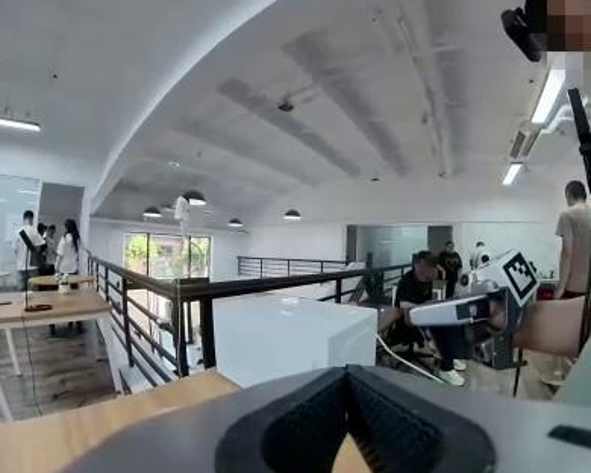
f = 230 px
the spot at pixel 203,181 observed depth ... 6.82 m
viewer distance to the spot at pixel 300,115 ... 4.11 m
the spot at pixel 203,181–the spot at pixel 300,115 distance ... 3.96 m
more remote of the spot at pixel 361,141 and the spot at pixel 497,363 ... the spot at pixel 361,141
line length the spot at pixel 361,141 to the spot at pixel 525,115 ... 3.22 m
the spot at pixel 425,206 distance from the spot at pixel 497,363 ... 6.27 m
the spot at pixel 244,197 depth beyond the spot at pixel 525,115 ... 6.38 m
